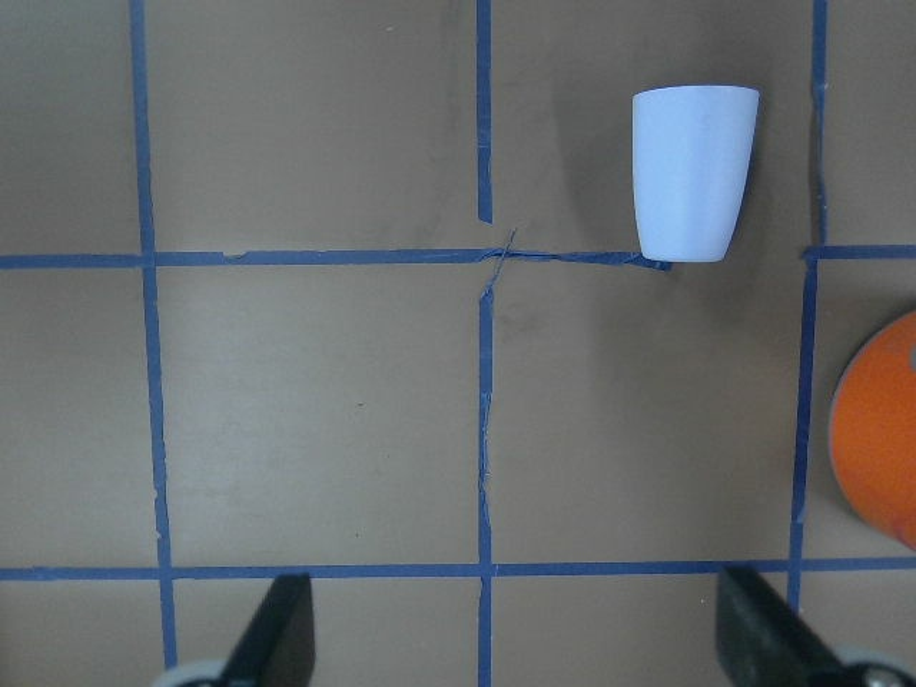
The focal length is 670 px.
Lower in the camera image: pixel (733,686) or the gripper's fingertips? Pixel (733,686).
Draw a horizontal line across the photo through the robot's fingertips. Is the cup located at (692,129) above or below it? Above.
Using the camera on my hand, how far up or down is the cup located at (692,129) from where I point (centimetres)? Up 16.4 cm.
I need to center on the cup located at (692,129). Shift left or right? Right.
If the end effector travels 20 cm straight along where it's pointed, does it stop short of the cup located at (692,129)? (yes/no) Yes.
